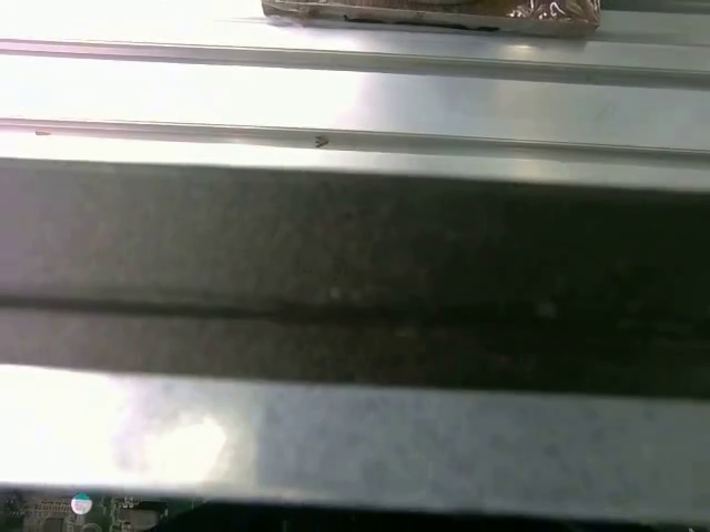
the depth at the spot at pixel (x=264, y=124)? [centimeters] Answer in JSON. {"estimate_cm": 21.0}
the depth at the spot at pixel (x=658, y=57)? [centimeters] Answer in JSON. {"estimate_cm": 21.2}
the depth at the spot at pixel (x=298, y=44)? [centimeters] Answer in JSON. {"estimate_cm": 21.2}
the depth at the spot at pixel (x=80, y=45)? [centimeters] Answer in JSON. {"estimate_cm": 21.1}
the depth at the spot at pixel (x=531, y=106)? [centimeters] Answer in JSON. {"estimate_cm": 21.0}
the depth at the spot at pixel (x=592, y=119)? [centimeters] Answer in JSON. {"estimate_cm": 20.9}
